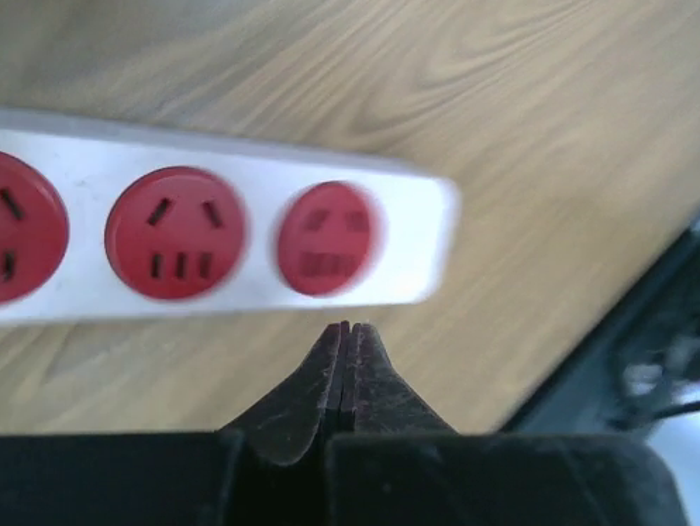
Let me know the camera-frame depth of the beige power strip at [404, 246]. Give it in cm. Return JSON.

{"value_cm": 19}

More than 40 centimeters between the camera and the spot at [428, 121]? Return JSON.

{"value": false}

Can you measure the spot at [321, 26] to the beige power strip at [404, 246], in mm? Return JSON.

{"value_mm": 77}

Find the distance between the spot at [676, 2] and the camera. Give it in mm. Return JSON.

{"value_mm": 278}

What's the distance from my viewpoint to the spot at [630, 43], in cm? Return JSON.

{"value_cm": 27}

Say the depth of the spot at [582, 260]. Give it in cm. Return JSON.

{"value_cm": 30}

